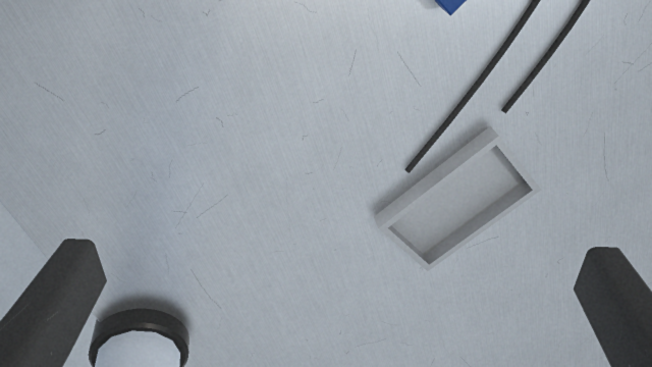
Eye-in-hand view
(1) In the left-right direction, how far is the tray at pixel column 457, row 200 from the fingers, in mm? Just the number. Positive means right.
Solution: +108
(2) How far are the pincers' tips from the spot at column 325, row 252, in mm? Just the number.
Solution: 383
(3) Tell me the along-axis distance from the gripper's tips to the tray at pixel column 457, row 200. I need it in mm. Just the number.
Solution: 305
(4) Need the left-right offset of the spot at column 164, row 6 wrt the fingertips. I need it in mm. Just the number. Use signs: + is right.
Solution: -116
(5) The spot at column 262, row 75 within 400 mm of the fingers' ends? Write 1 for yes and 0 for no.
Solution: 1
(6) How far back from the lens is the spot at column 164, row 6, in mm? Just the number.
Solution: 351
